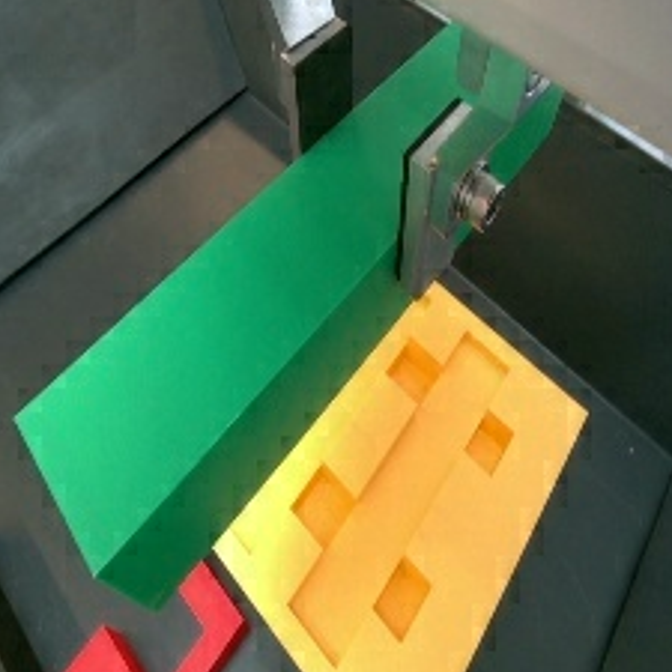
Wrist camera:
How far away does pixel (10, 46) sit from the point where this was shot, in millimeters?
445 mm or so.
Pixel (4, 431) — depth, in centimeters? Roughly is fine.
Close to 39 cm.
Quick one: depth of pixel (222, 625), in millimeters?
Depth: 307 mm.
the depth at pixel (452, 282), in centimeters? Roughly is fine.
Roughly 46 cm from the viewpoint.
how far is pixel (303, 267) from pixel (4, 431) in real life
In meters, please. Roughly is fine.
~0.39 m
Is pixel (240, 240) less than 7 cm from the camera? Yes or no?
no
